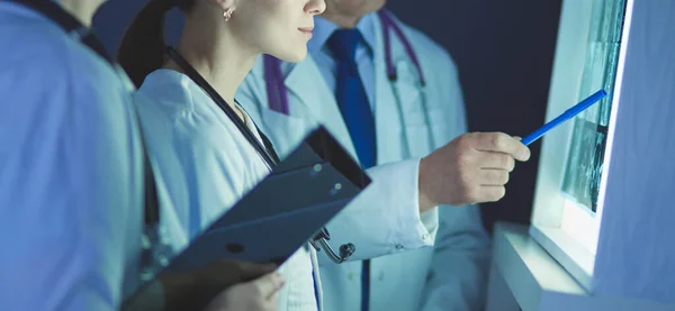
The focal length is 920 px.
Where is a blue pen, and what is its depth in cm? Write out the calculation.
Pixel: (565, 117)
Edge pixels: (523, 143), (605, 92)
Apparent span = √((605 − 523)² + (143 − 92)²) = 97 px
Real span ≈ 10.8 cm
Distance = focal length × real span / apparent span = 920 × 10.8 / 97 = 102.4 cm
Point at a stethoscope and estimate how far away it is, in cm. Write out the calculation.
Pixel: (261, 151)
Edge pixels: (171, 47), (344, 261)
Apparent span = √((344 − 171)² + (261 − 47)²) = 275 px
Real span ≈ 30.1 cm
Distance = focal length × real span / apparent span = 920 × 30.1 / 275 = 100.7 cm
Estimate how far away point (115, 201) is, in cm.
82.2
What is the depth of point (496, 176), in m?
1.113
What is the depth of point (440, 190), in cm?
114.2
